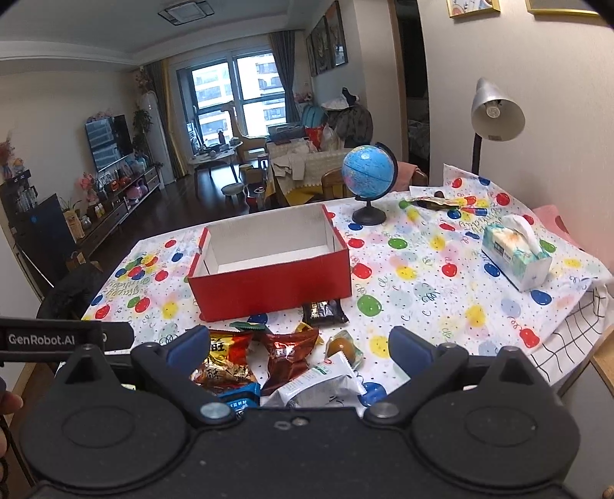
The actual distance between the white packet at column 321, row 384 and pixel column 455, row 245 is close to 45cm.
The depth of the dark red bag at column 286, row 355 is 35cm.
The estimated depth of pixel column 262, row 141 from the camera is 441cm.
The actual distance between the dark red bag at column 286, row 355 and pixel column 203, row 66 is close to 532cm.
The depth of pixel column 95, row 357 is 7cm.
